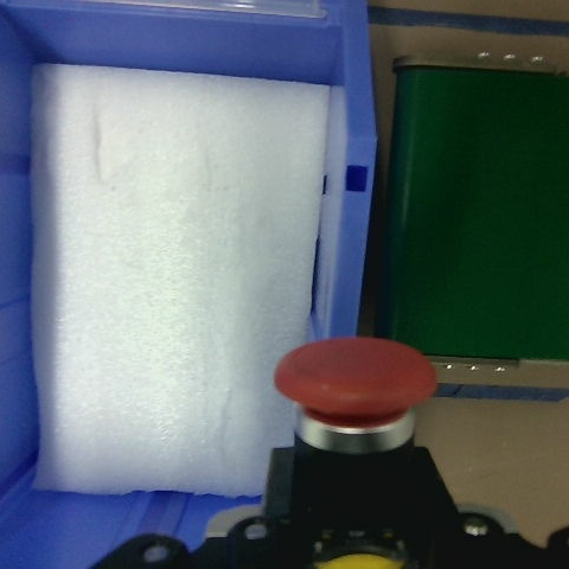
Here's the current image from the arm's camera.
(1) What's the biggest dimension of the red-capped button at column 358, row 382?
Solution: It measures roughly 1.6 inches.
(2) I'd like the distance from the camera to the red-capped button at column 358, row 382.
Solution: The red-capped button at column 358, row 382 sits about 5.2 inches away.
